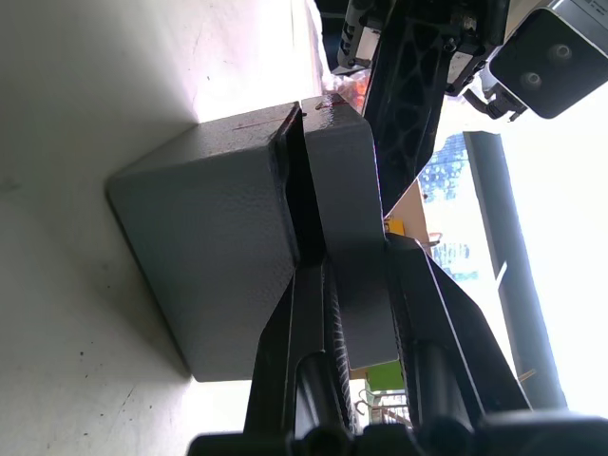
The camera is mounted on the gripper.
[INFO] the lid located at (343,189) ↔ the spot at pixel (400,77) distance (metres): 0.057
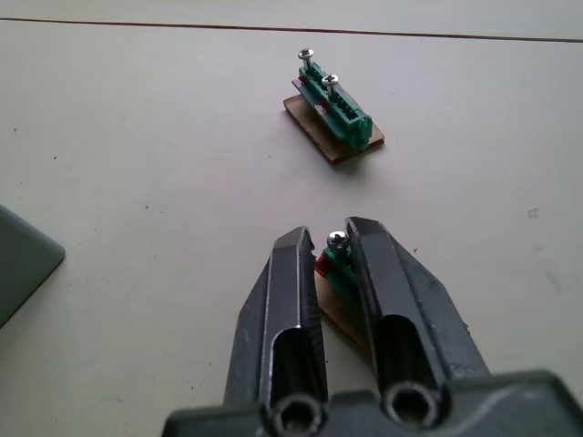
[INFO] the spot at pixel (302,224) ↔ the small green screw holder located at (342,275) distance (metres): 0.035
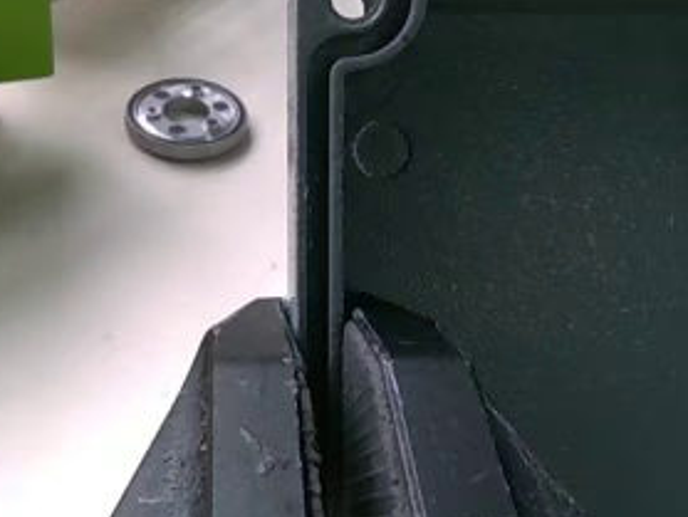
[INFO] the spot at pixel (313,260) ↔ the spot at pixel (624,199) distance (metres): 0.039
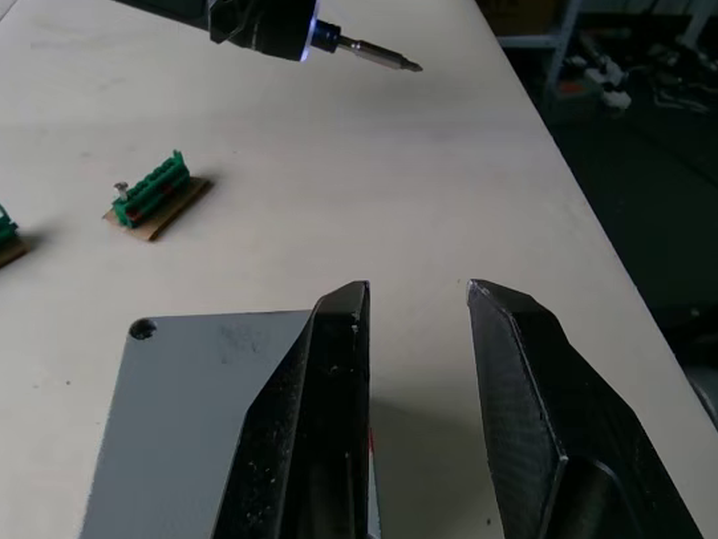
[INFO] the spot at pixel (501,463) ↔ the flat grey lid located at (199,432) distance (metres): 0.090
